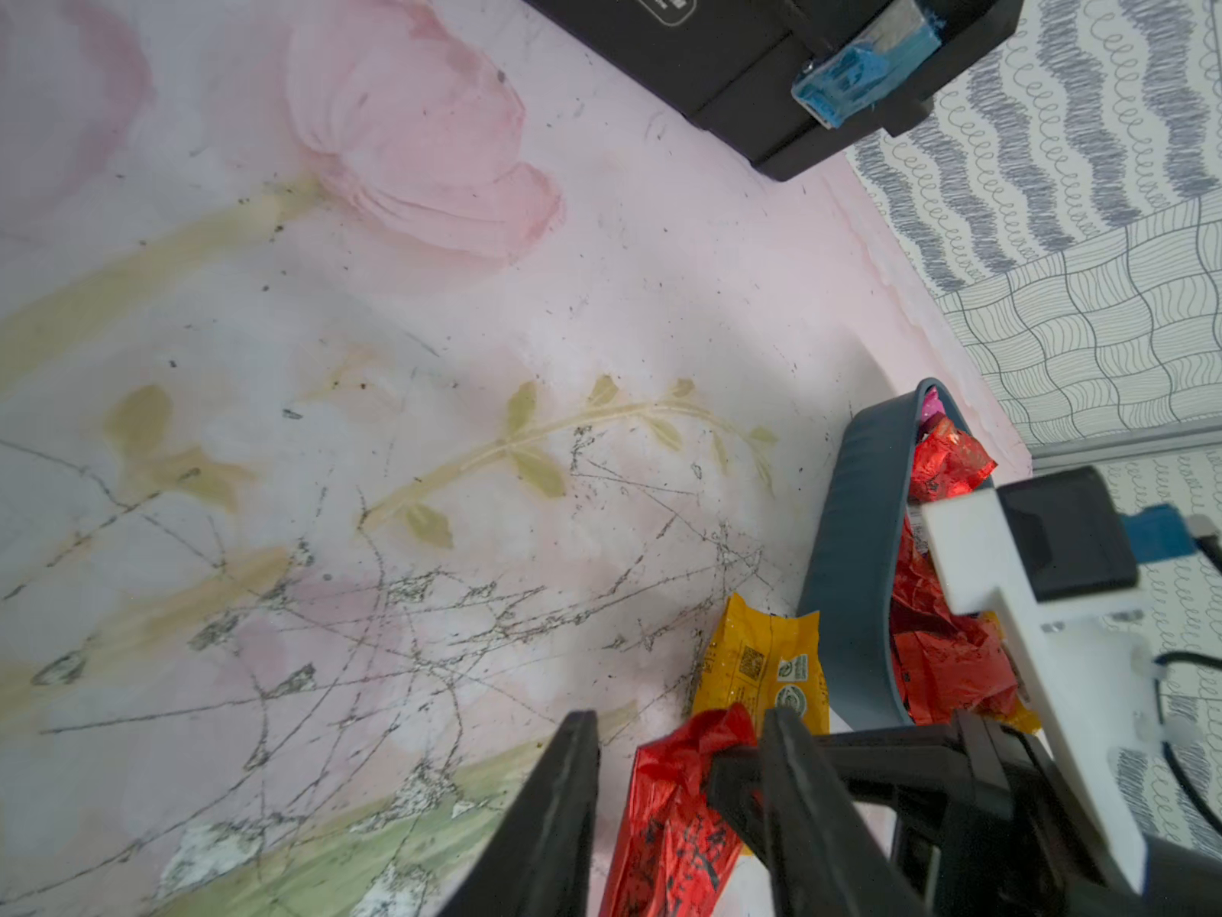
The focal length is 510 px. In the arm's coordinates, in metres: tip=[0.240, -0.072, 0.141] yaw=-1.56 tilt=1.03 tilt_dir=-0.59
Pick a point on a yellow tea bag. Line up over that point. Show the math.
Yellow tea bag: at (756, 666)
Going straight down, the gripper lands at: (440, 687)
Gap right in the picture: about 0.139 m
Gap up in the picture: about 0.001 m
Picture right, in the arm's axes = (cos(yaw), sin(yaw)) = (cos(-1.56), sin(-1.56)) = (0.011, -1.000)
Picture up, in the arm's axes = (-sin(yaw), cos(yaw)) = (1.000, 0.011)
Move = gap right * picture right + gap up * picture up = 0.139 * (0.011, -1.000) + 0.001 * (1.000, 0.011) = (0.003, -0.139) m
New position = tip + move = (0.240, -0.072) + (0.003, -0.139) = (0.243, -0.211) m
Length of the move = sqrt(0.003^2 + (-0.139)^2) = 0.139 m
Lined up already (within 0.02 m)? 0.139 >= 0.02, so no
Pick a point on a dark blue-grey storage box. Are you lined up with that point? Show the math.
Dark blue-grey storage box: at (851, 555)
Going straight down, the gripper lands at: (440, 687)
Gap right in the picture: about 0.221 m
Gap up in the picture: about 0.058 m
Picture right, in the arm's axes = (cos(yaw), sin(yaw)) = (cos(-1.56), sin(-1.56)) = (0.011, -1.000)
Picture up, in the arm's axes = (-sin(yaw), cos(yaw)) = (1.000, 0.011)
Move = gap right * picture right + gap up * picture up = 0.221 * (0.011, -1.000) + 0.058 * (1.000, 0.011) = (0.060, -0.220) m
New position = tip + move = (0.240, -0.072) + (0.060, -0.220) = (0.300, -0.292) m
Length of the move = sqrt(0.060^2 + (-0.220)^2) = 0.228 m
Lined up (within 0.02 m)? 0.228 >= 0.02, so no
